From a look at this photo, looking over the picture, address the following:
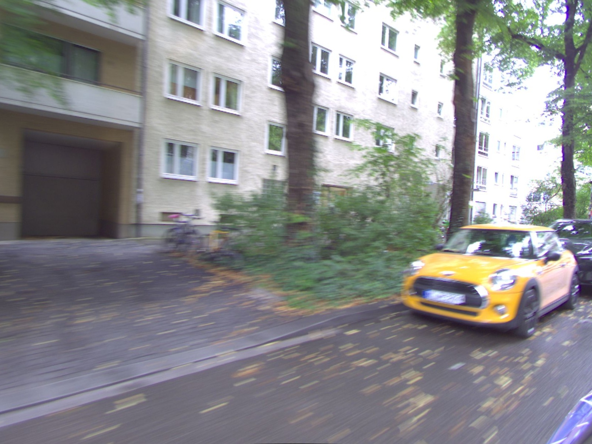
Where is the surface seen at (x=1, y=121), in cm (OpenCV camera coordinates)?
(-834, -274, 1041)

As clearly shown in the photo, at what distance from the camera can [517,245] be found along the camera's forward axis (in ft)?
23.4

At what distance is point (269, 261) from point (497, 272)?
170 inches

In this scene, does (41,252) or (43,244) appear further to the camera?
(43,244)

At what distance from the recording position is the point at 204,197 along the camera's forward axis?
14.3 metres

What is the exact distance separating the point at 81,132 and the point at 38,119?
1160 millimetres

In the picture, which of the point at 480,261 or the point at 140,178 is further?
the point at 140,178

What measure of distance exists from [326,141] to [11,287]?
47.7ft

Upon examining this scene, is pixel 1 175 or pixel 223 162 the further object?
pixel 223 162

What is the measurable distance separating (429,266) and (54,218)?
14230mm

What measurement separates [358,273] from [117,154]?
10209 millimetres

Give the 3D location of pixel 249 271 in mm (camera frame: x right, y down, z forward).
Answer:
(-897, 908, 7045)

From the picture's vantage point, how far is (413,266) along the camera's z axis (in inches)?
220

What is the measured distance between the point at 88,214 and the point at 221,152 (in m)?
5.87

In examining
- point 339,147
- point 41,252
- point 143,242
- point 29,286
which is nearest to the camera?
point 29,286

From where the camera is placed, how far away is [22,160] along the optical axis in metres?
13.3

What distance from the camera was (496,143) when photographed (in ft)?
98.7

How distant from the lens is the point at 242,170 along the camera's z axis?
50.3 ft

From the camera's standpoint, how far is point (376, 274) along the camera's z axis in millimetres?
6959

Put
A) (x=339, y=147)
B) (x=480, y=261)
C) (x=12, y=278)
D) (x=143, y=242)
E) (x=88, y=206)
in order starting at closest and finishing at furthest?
(x=480, y=261), (x=12, y=278), (x=143, y=242), (x=88, y=206), (x=339, y=147)

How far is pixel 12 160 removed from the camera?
10.6m

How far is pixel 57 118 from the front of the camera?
1123cm

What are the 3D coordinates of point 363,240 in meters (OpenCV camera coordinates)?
(1.38, 0.37, 7.49)
